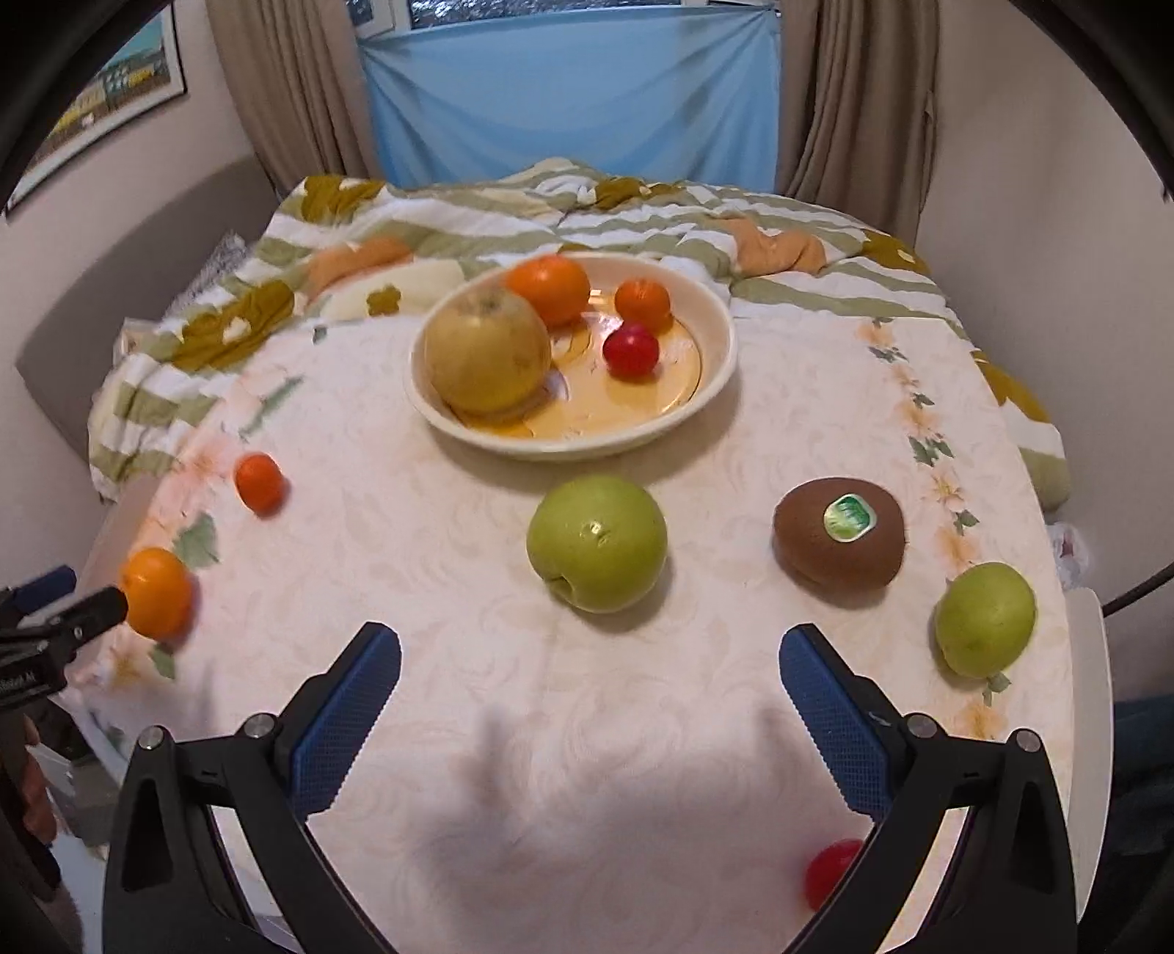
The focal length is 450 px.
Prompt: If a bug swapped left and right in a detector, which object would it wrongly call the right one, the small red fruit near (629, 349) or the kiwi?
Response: the small red fruit

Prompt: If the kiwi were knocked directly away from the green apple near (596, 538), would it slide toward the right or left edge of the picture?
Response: right

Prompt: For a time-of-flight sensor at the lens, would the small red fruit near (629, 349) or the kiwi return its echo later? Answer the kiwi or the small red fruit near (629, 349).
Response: the small red fruit

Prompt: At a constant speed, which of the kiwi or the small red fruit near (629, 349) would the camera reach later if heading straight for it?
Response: the small red fruit

